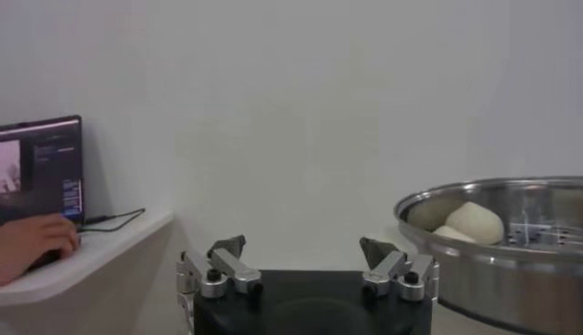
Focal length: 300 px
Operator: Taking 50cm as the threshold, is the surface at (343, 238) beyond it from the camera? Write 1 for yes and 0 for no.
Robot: 1
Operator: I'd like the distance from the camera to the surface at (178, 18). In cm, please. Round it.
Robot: I'd estimate 66cm.
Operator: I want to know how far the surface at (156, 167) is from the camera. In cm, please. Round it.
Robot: Looks like 70cm.
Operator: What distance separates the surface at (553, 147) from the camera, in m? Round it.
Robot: I'd say 0.62m.
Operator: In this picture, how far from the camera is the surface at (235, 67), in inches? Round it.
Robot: It's about 26in away.
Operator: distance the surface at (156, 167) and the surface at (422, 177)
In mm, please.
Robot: 606mm
